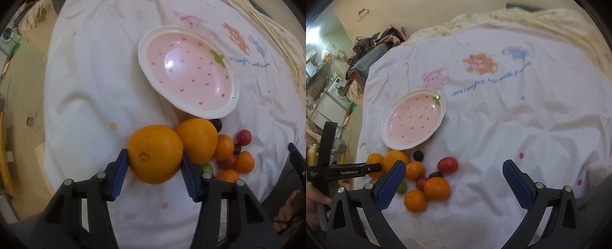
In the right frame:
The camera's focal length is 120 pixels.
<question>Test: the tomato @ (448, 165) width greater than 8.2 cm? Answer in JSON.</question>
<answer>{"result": false}</answer>
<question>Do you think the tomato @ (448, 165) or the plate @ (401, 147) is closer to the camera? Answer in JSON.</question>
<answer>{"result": "tomato"}</answer>
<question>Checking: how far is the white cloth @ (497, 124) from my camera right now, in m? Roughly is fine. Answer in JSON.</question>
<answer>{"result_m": 0.23}</answer>
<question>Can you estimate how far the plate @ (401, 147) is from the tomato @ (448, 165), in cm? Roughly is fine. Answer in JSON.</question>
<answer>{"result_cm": 12}</answer>
